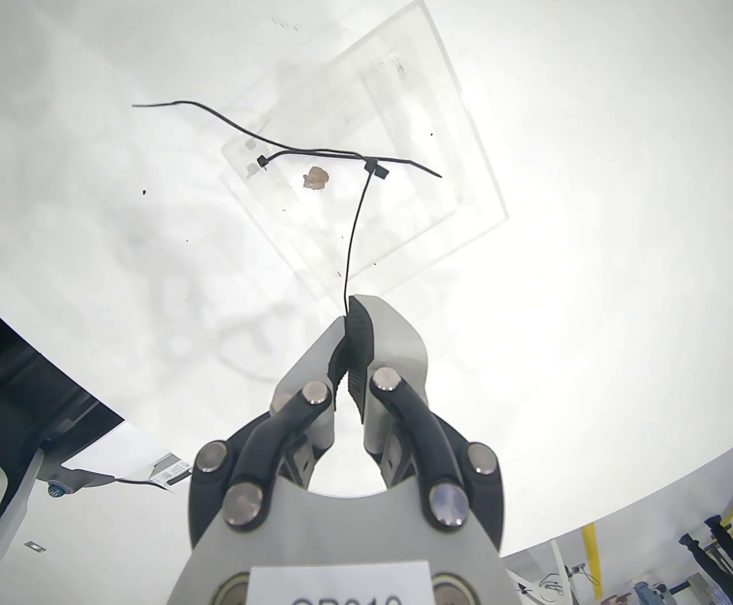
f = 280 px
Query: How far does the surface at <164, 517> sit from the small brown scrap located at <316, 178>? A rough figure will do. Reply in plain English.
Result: I'd say 1846 mm.
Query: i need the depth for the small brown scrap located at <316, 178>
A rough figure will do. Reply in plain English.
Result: It's roughly 153 mm from the lens.
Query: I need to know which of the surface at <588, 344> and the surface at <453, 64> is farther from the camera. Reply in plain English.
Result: I think the surface at <588, 344>.
